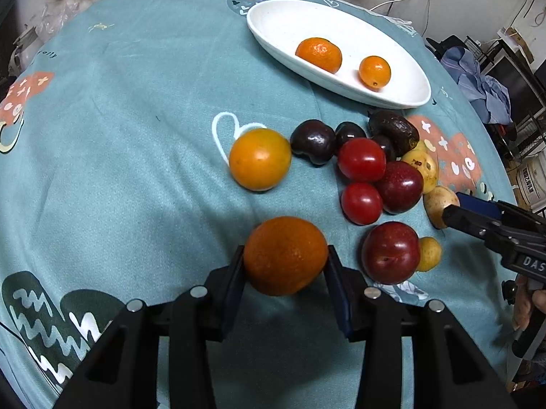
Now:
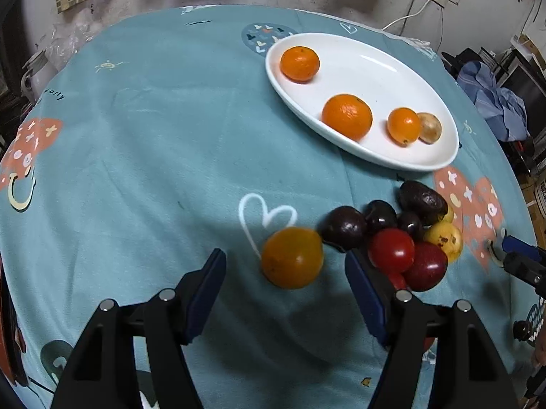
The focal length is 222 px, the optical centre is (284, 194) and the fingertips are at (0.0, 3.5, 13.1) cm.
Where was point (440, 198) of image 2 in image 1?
[410, 125]
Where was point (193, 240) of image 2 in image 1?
[165, 144]
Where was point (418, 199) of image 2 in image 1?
[388, 123]
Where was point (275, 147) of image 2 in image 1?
[250, 79]
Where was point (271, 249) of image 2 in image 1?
[237, 148]
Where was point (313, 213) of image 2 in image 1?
[283, 130]
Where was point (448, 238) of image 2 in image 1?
[422, 162]
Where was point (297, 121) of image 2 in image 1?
[272, 60]
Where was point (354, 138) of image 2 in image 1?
[323, 68]
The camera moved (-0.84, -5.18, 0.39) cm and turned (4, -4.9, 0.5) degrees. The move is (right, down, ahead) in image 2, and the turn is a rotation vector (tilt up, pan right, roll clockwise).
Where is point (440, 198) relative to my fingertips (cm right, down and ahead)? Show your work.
In image 1: (410, 125)
Lens distortion: too large to triangulate
Depth by eye ≈ 15.0 cm
Right of the camera ≈ 12.9 cm
Down from the camera ≈ 0.3 cm
From the fingertips = (right, down, depth) - fingertips = (12.9, 0.3, 15.0) - (0.0, 3.5, 13.1) = (12.9, -3.2, 1.9) cm
Between the fingers? no
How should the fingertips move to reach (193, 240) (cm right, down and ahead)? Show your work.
In image 1: (165, 144)
Lens distortion: too large to triangulate
Depth by eye ≈ 13.8 cm
Right of the camera ≈ -6.1 cm
Down from the camera ≈ 3.1 cm
From the fingertips = (right, down, depth) - fingertips = (-6.1, 3.1, 13.8) - (0.0, 3.5, 13.1) = (-6.1, -0.4, 0.7) cm
Between the fingers? no
